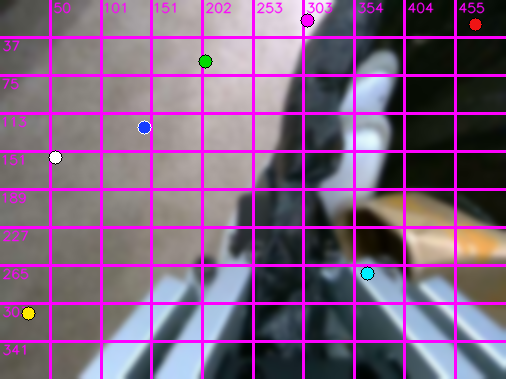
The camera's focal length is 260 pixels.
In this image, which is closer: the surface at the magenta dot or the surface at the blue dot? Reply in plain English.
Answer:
I'd say the surface at the blue dot.
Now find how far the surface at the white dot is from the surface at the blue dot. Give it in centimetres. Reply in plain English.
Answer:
Roughly 16.0 cm.
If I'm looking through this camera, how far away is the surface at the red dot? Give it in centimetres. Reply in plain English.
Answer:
Looks like 14.4 cm.
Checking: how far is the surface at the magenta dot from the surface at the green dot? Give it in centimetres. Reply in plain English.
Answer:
Around 42.5 cm, point to point.
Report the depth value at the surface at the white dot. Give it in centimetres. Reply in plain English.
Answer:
45.9 cm or so.
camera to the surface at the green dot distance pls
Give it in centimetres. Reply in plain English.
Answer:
It's 66.9 cm away.
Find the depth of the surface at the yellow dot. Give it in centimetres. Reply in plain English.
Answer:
That's 35.6 cm.
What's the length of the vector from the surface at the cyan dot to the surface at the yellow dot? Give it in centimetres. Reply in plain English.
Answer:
Roughly 45.5 cm in a straight line.
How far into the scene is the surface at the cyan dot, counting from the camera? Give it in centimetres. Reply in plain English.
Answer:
Looks like 8.4 cm.
